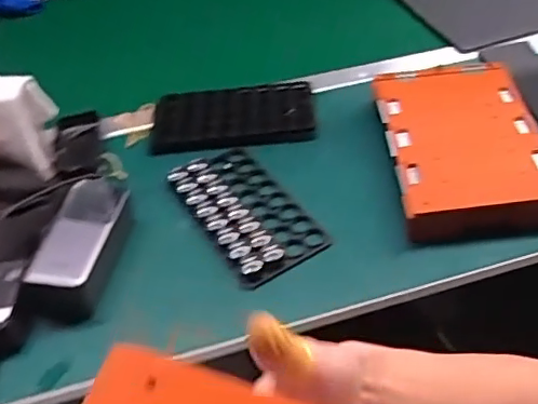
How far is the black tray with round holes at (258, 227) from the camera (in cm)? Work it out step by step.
Endpoints: (197, 158), (282, 273)
Actual span ≈ 15.3 cm
Span in the image = sqrt((282 - 197)^2 + (273 - 158)^2) = 143 px
Focal length ≈ 610 px
Distance = focal length * actual span / span in the image = 610 * 15.3 / 143 = 65.3 cm
